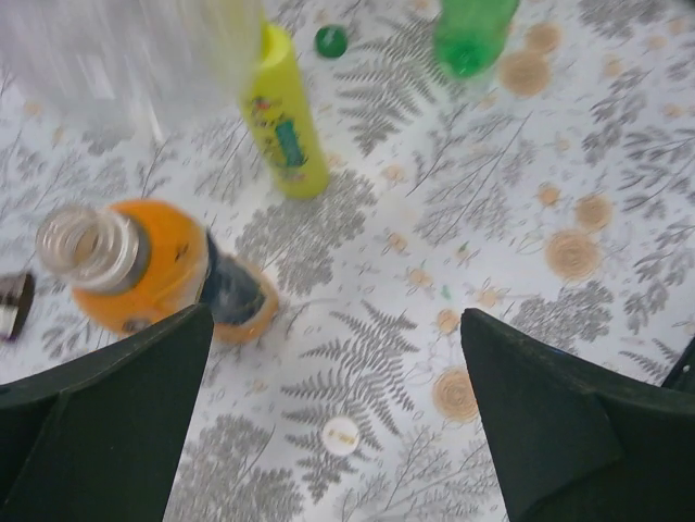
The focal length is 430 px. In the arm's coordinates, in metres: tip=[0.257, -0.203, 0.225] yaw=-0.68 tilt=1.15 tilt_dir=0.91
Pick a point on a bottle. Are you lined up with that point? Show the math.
Bottle: pixel (471, 29)
Spot straight below the gripper: (350, 356)
Gap right in the image ≈ 0.099 m
Gap up in the image ≈ 0.248 m
Image right, in the arm's axes = (cos(yaw), sin(yaw)) = (cos(-0.68), sin(-0.68)) = (0.778, -0.629)
Image up, in the arm's axes = (-sin(yaw), cos(yaw)) = (0.629, 0.778)
Move = gap right * image right + gap up * image up = 0.099 * (0.778, -0.629) + 0.248 * (0.629, 0.778) = (0.233, 0.131) m
Goal = tip + move = (0.257, -0.203) + (0.233, 0.131) = (0.490, -0.072) m
Distance to move = sqrt(0.233^2 + 0.131^2) = 0.267 m
Lined up (within 0.02 m)? 0.267 >= 0.02, so no
